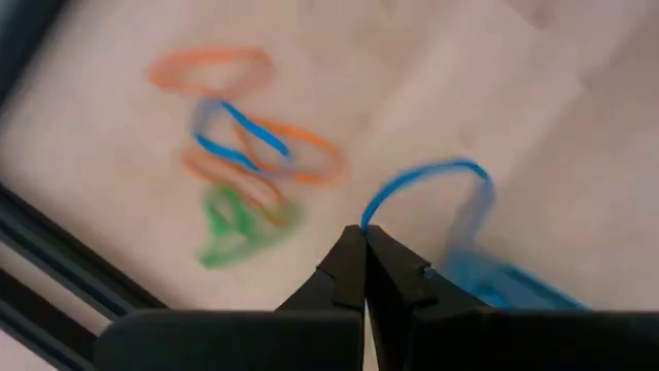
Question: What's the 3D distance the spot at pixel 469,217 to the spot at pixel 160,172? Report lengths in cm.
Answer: It's about 21.7 cm.

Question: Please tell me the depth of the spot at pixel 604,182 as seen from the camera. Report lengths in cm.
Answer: Around 22.2 cm.

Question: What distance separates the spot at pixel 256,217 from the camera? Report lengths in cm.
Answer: Approximately 23.3 cm.

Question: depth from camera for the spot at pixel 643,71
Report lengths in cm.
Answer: 21.3 cm.

